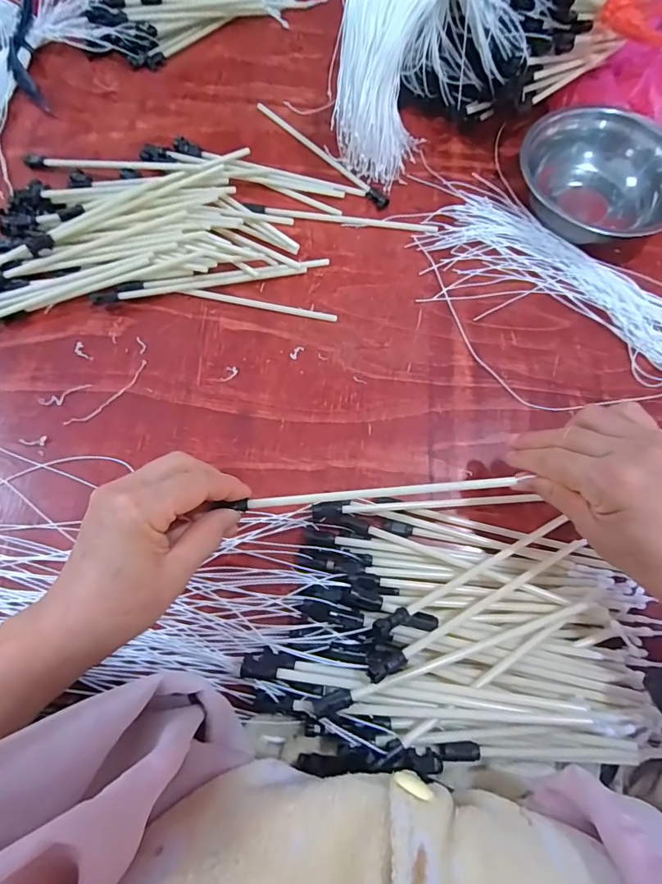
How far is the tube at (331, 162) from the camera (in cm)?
50.1
